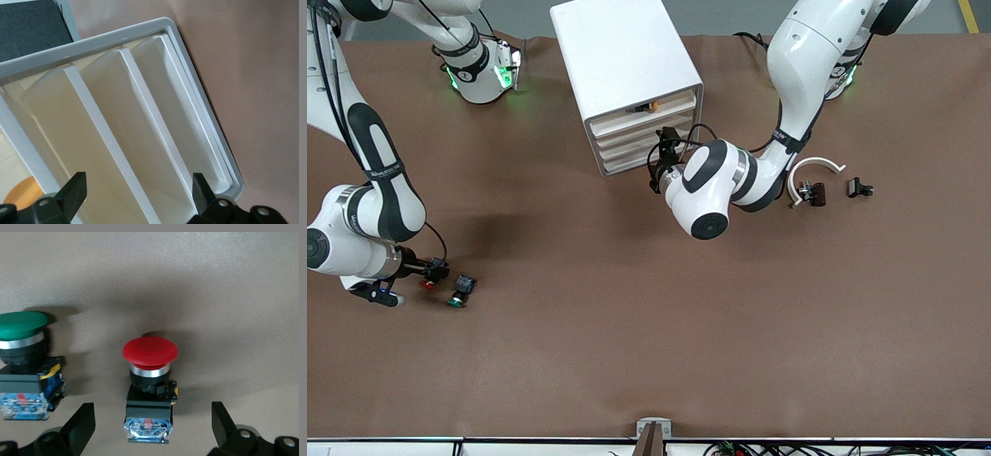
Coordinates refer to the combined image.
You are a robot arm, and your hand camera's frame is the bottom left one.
fingertips to the red button @ column 149, row 384 under 6 cm? Write 1 for yes and 0 for no. -> 1
